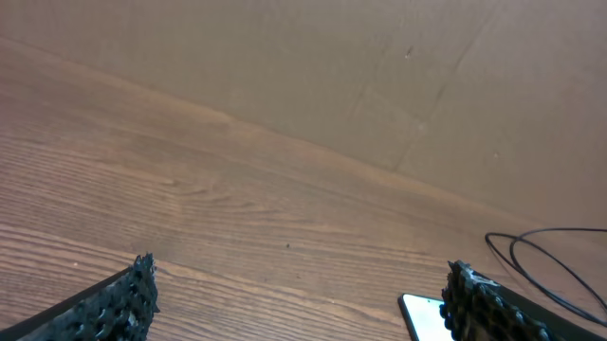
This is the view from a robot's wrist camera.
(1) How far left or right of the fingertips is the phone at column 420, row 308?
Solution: 13.0 centimeters right
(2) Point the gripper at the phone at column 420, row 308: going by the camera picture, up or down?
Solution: down
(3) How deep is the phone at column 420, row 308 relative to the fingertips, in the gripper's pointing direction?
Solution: 16.9 centimeters
